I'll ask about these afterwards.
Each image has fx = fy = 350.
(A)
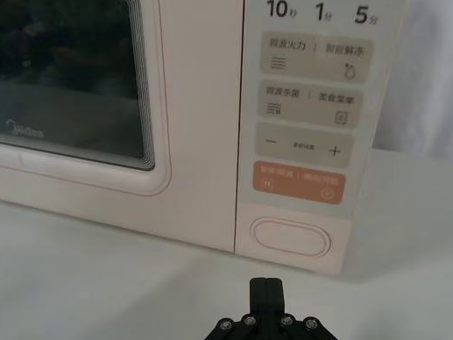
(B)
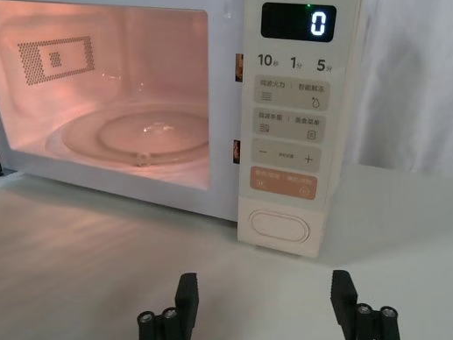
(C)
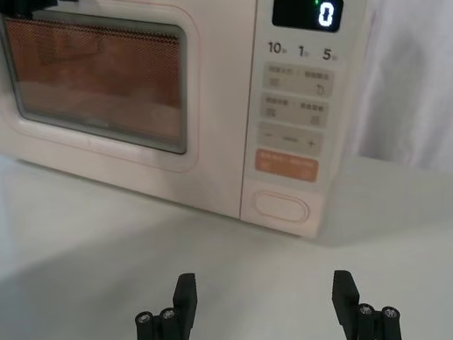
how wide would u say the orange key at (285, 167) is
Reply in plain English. It's about 2.1 cm across.
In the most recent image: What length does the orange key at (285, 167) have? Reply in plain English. Estimated 5.9 cm.
